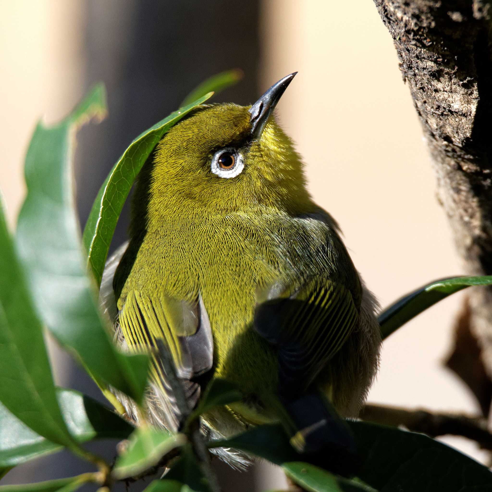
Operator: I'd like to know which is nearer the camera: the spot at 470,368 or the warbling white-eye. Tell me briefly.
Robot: The warbling white-eye, it seems.
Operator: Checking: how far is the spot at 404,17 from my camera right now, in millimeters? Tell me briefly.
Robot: 109 mm, roughly.
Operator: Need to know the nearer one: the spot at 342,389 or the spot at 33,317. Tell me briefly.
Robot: Closer: the spot at 33,317
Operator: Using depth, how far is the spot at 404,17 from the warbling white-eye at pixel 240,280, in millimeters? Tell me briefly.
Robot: Just about 47 mm.
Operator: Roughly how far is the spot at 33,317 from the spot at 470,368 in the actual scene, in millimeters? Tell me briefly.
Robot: 117 mm
